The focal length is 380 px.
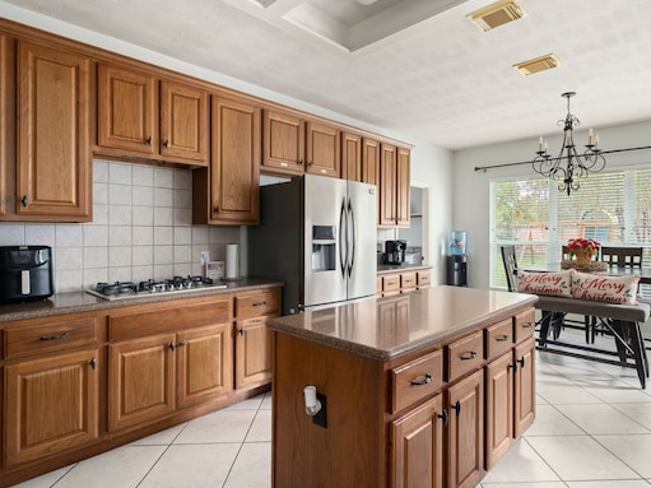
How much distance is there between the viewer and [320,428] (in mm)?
1427

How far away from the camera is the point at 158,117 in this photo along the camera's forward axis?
2706mm

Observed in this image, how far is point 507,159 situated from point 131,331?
16.9 ft

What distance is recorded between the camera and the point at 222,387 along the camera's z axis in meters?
2.82

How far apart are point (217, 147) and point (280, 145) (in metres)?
0.60

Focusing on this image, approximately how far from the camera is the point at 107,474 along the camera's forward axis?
2166 mm

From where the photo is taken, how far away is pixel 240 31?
2506mm

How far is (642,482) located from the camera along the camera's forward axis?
6.19ft

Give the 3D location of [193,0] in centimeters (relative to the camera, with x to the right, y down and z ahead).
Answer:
(-74, -137, 219)

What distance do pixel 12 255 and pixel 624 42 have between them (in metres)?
4.03

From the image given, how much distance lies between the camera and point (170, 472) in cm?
217

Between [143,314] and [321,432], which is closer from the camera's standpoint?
[321,432]

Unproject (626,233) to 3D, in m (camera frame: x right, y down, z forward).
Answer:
(3.65, -0.12, 4.39)

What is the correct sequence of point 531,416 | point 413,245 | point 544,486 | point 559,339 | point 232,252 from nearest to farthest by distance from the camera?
point 544,486, point 531,416, point 232,252, point 559,339, point 413,245

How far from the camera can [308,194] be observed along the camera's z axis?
300 centimetres

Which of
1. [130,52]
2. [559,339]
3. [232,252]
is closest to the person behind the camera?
[130,52]

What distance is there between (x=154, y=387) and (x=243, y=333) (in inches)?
26.0

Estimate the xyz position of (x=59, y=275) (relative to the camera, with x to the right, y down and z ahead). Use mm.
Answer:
(-1690, 200, 2603)

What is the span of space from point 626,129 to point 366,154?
3.20 m

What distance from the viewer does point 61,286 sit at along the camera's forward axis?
8.59 ft

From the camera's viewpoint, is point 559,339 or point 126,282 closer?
point 126,282

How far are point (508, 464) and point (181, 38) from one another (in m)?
3.31
